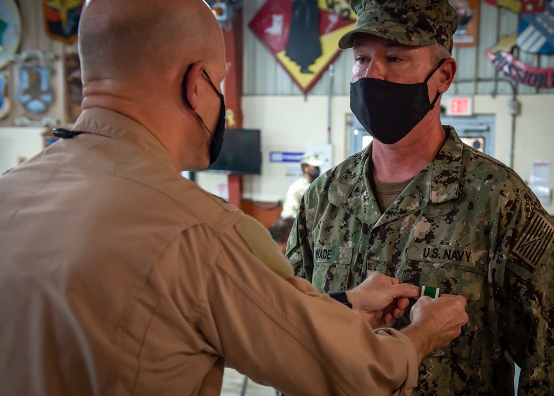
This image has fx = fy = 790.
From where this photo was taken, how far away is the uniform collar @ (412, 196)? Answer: Approximately 125.4 cm.
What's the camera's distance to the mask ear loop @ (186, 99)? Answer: Around 98.0 cm.
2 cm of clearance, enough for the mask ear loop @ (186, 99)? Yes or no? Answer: No.
